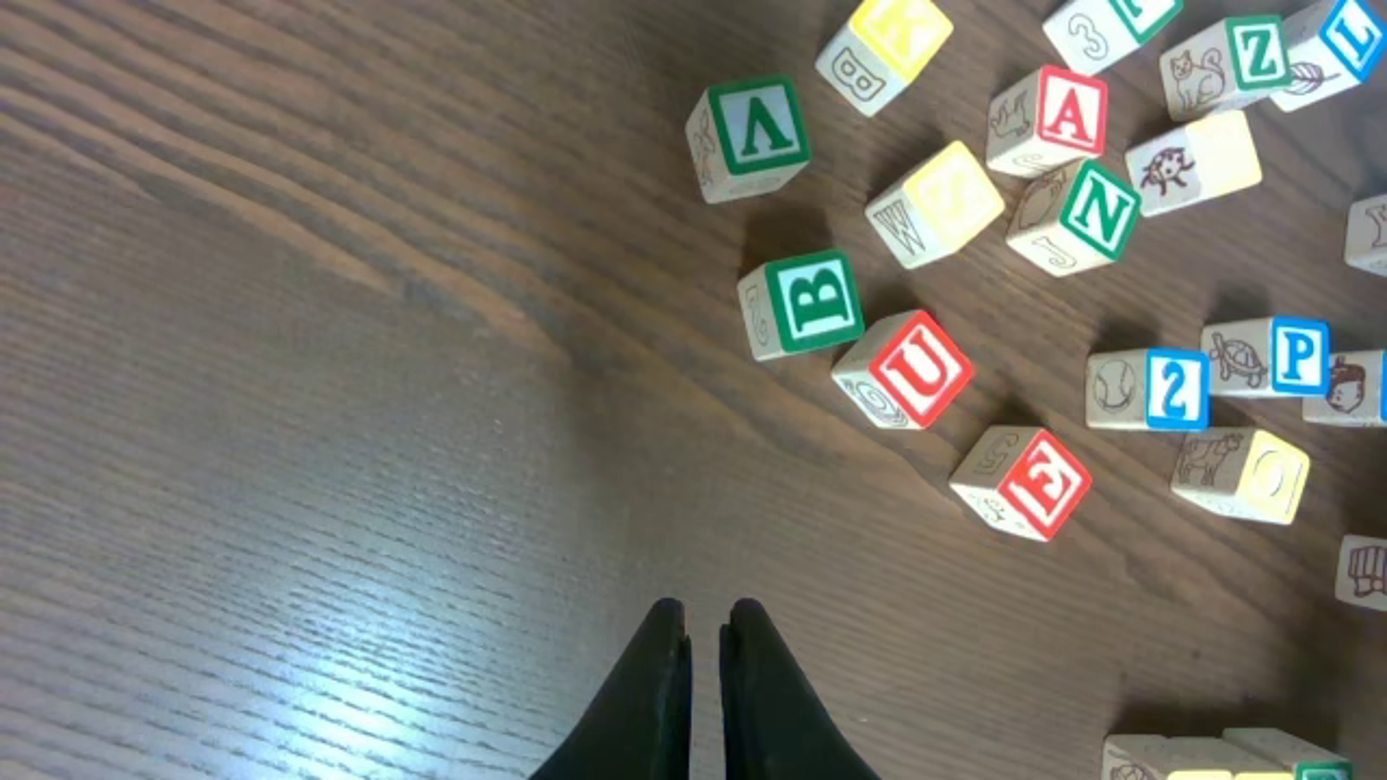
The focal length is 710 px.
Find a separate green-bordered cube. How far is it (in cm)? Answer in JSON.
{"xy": [802, 310], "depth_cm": 22.9}
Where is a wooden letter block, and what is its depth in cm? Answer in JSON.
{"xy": [748, 139], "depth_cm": 22.7}
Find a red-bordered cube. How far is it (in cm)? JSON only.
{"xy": [902, 371], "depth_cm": 23.6}
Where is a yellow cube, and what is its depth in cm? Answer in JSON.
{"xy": [932, 213], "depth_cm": 24.2}
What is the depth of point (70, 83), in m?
0.208
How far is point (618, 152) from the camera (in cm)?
24.7
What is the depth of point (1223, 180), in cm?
27.3
